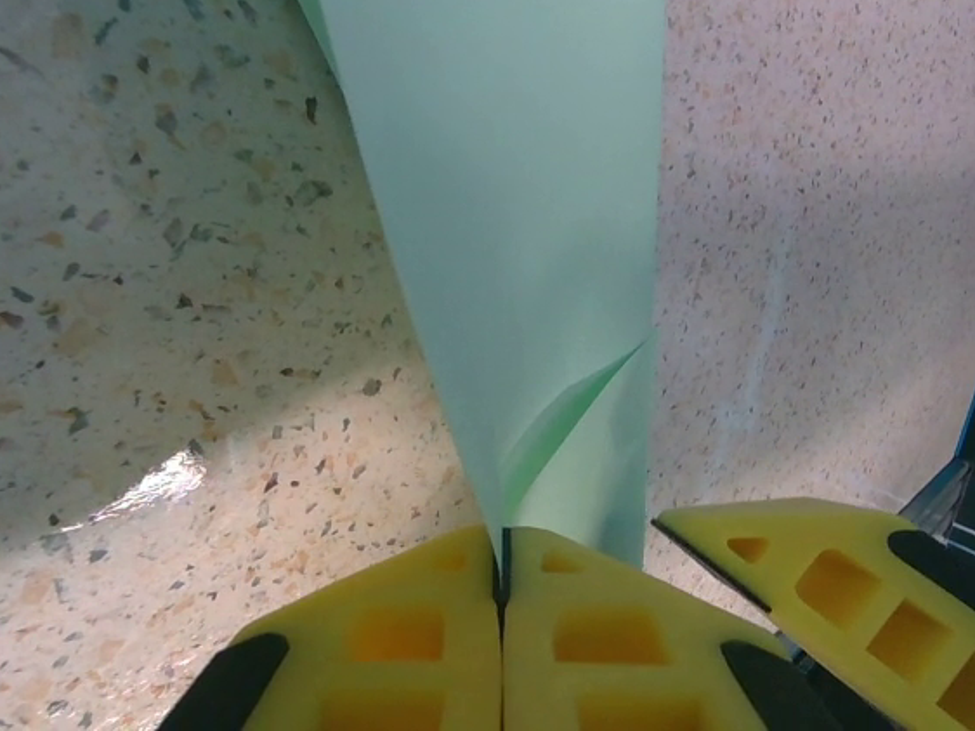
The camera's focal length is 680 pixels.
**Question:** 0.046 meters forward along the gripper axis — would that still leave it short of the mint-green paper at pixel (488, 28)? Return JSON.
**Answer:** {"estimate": true}

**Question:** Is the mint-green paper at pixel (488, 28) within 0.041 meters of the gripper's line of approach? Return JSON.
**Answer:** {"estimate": false}

